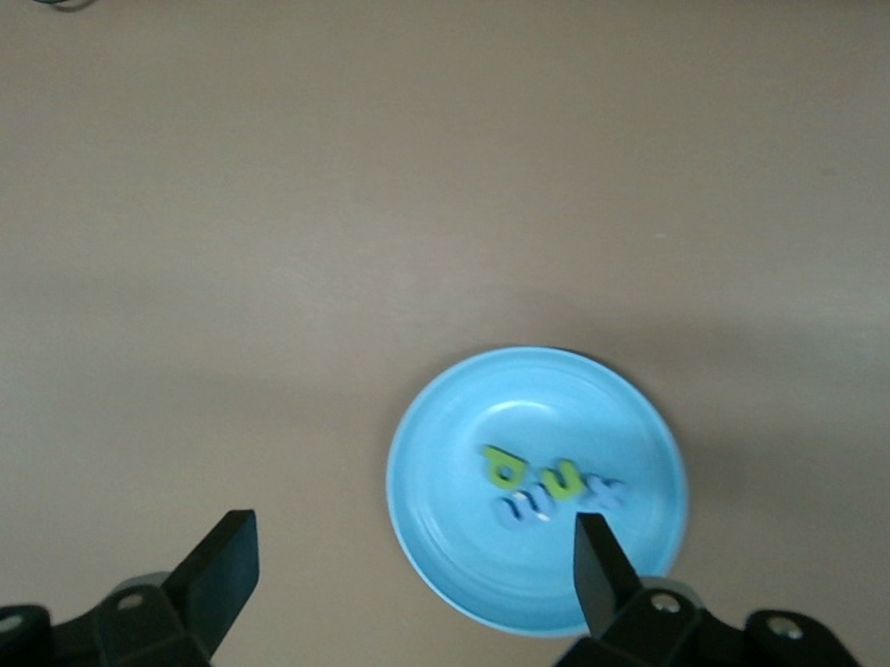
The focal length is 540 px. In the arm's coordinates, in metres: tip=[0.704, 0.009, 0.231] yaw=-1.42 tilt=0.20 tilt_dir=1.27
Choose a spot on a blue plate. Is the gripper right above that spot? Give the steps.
Blue plate: pixel (487, 496)
Where the gripper would land: (493, 424)
Gap right in the picture ~ -0.006 m
Gap up in the picture ~ -0.054 m
Picture right, in the arm's axes = (cos(yaw), sin(yaw)) = (cos(-1.42), sin(-1.42)) = (0.150, -0.989)
Picture up, in the arm's axes = (-sin(yaw), cos(yaw)) = (0.989, 0.150)
Move = gap right * picture right + gap up * picture up = -0.006 * (0.150, -0.989) + (-0.054) * (0.989, 0.150) = (-0.054, -0.002) m
Goal = tip + move = (0.704, 0.009) + (-0.054, -0.002) = (0.650, 0.007) m
Length of the move = sqrt((-0.054)**2 + (-0.002)**2) = 0.054 m
Lined up (within 0.02 m)? 0.054 >= 0.02, so no
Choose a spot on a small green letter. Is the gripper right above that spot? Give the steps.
Small green letter: pixel (505, 466)
Where the gripper would land: (493, 424)
Gap right in the picture ~ 0.008 m
Gap up in the picture ~ -0.030 m
Picture right, in the arm's axes = (cos(yaw), sin(yaw)) = (cos(-1.42), sin(-1.42)) = (0.150, -0.989)
Picture up, in the arm's axes = (-sin(yaw), cos(yaw)) = (0.989, 0.150)
Move = gap right * picture right + gap up * picture up = 0.008 * (0.150, -0.989) + (-0.030) * (0.989, 0.150) = (-0.028, -0.012) m
Goal = tip + move = (0.704, 0.009) + (-0.028, -0.012) = (0.676, -0.003) m
Length of the move = sqrt((-0.028)**2 + (-0.012)**2) = 0.030 m
Lined up (within 0.02 m)? 0.030 >= 0.02, so no
